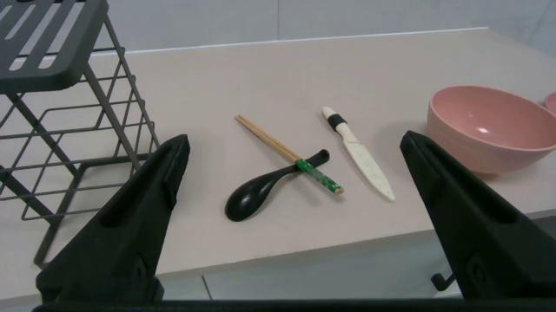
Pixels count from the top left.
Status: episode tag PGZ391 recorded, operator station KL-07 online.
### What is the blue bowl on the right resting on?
The bowl is pink; it's on the countertop

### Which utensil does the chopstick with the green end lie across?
The black spoon

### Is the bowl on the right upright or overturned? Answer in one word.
Upright

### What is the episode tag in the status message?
PGZ391

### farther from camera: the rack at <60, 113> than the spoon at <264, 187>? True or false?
True

